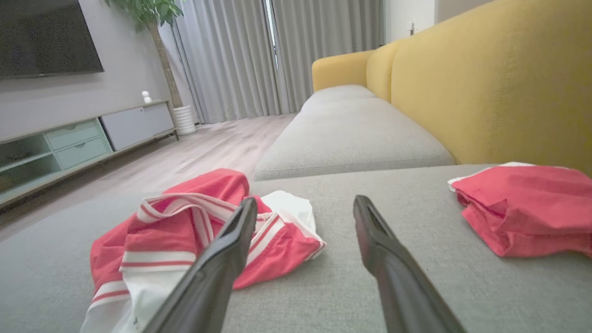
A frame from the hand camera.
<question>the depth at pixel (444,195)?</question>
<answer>0.33 metres</answer>
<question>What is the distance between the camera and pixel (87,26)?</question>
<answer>2.33 metres</answer>
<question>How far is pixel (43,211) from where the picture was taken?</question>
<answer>1.56 metres</answer>
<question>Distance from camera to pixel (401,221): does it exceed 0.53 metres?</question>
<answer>No</answer>
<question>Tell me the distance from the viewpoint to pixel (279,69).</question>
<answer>3.66 metres</answer>
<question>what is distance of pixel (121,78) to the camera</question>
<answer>2.76 metres</answer>
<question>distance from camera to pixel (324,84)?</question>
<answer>2.82 metres</answer>
